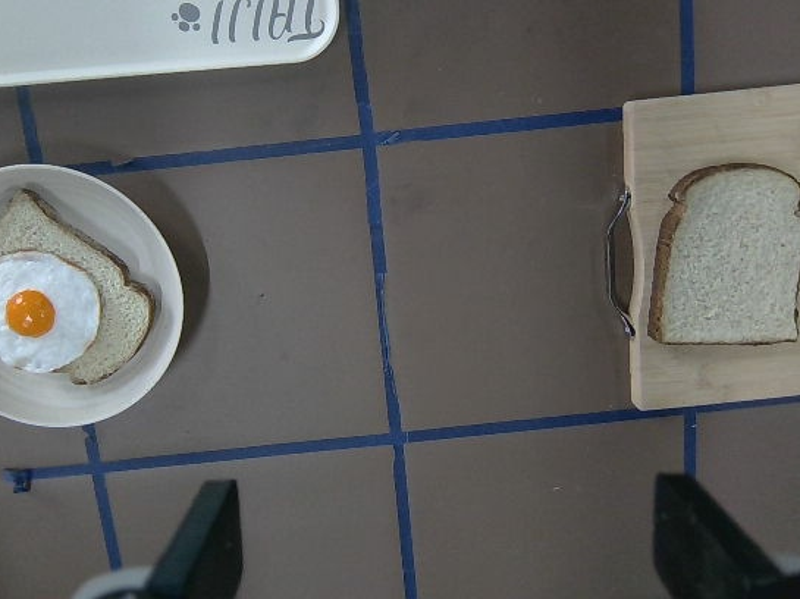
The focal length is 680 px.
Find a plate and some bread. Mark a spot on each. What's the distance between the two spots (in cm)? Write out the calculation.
Plate: at (38, 400), depth: about 51.9 cm
Bread: at (733, 231), depth: about 49.2 cm
Difference in the image plane: about 53.5 cm
Depth difference = 51.9 - 49.2 = 2.7 cm
Total distance = sqrt(difference in the image plane^2 + depth difference^2) = sqrt(53.5^2 + 2.7^2) = 53.6 cm
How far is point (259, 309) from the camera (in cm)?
52.4
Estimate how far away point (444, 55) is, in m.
0.489
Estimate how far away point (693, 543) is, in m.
0.127
